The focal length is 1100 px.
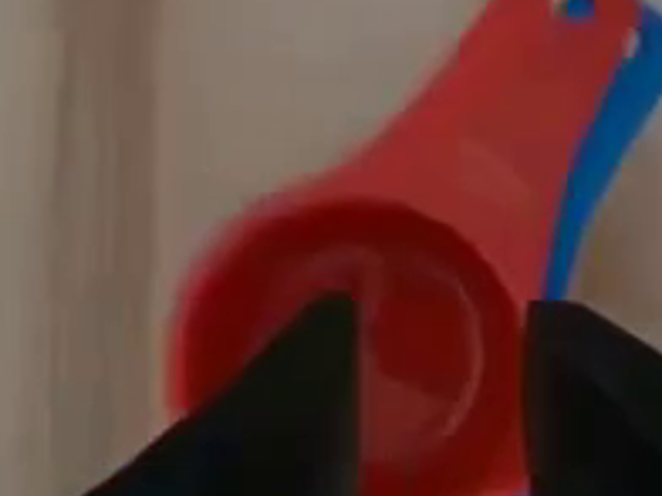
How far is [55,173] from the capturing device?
295 mm

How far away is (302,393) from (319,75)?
212mm

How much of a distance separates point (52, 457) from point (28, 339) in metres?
0.032

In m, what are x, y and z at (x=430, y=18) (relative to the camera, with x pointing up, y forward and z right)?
(0.060, 0.282, 0.026)

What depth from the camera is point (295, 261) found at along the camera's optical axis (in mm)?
235

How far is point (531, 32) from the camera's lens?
0.743 ft

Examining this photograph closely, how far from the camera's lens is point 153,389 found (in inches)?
11.54

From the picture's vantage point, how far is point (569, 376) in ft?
0.296

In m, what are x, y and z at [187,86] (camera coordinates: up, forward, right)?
(0.043, 0.290, -0.038)

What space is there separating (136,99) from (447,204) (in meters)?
0.108

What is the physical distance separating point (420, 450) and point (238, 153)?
0.320ft

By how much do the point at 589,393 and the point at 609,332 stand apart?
0.013 metres

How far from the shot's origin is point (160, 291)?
292mm

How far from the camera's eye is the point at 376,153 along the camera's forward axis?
228 millimetres

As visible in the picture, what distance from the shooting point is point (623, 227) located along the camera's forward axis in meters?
0.278

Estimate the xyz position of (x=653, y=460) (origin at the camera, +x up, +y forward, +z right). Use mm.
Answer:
(-14, 74, 22)

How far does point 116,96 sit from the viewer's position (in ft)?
0.959
